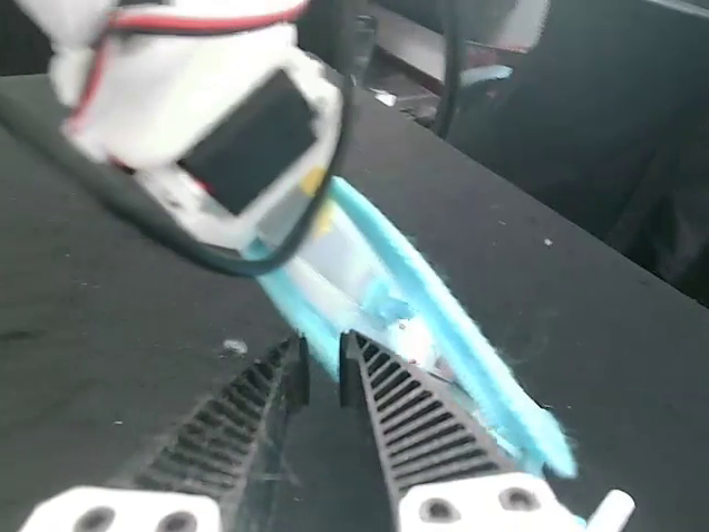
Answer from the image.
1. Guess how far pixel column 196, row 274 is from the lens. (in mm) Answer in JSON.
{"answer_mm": 339}
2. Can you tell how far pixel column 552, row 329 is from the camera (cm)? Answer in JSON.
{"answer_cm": 35.1}
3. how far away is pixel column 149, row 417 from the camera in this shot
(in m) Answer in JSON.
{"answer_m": 0.262}
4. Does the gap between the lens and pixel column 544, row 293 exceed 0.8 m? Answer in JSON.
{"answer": false}
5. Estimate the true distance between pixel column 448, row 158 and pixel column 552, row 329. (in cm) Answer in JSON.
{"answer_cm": 21.1}
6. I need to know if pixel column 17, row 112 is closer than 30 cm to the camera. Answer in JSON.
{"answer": false}
